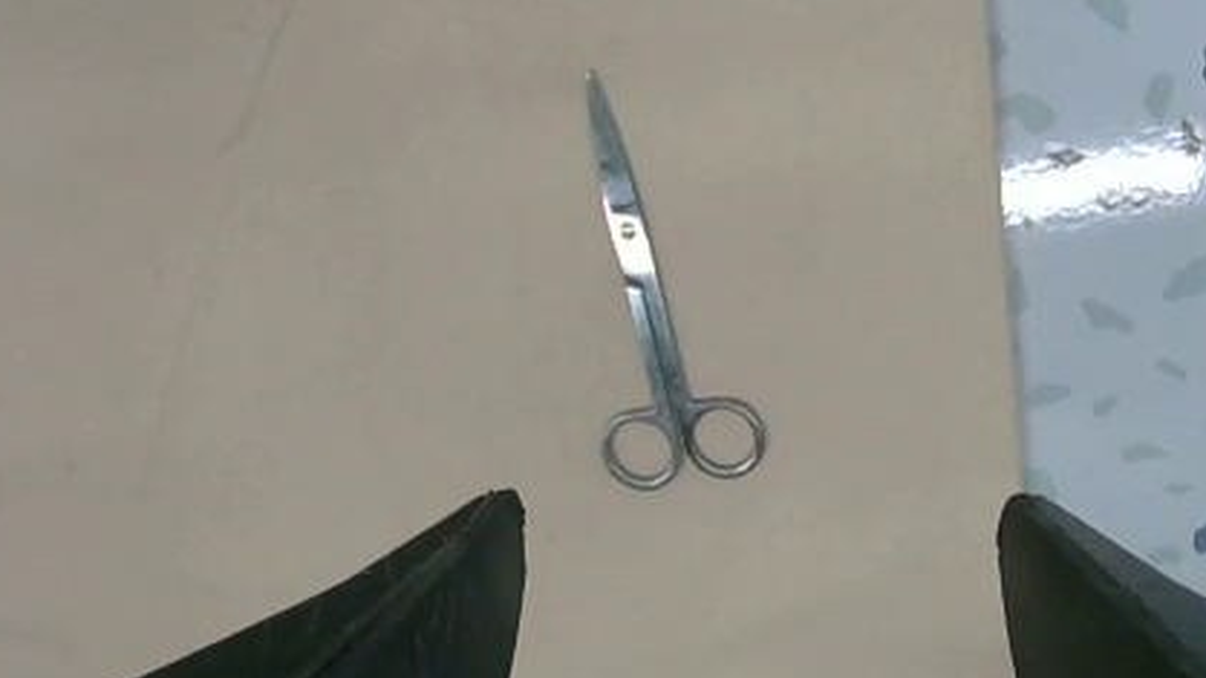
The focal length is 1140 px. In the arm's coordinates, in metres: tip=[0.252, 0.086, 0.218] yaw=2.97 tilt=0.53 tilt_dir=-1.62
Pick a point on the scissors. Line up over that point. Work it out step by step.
Scissors: at (673, 411)
Spot straight below the gripper: (816, 204)
Error right in the image: about -0.046 m
Error up in the image: about -0.070 m
Image right, in the arm's axes = (cos(yaw), sin(yaw)) = (cos(2.97), sin(2.97)) = (-0.985, 0.171)
Image up, in the arm's axes = (-sin(yaw), cos(yaw)) = (-0.171, -0.985)
Move = error right * image right + error up * image up = -0.046 * (-0.985, 0.171) + (-0.070) * (-0.171, -0.985) = (0.057, 0.061) m
Goal = tip + move = (0.252, 0.086) + (0.057, 0.061) = (0.309, 0.147) m
Distance to move = sqrt(0.057^2 + 0.061^2) = 0.083 m
Lined up to begin with (within 0.02 m)? 0.083 >= 0.02, so no
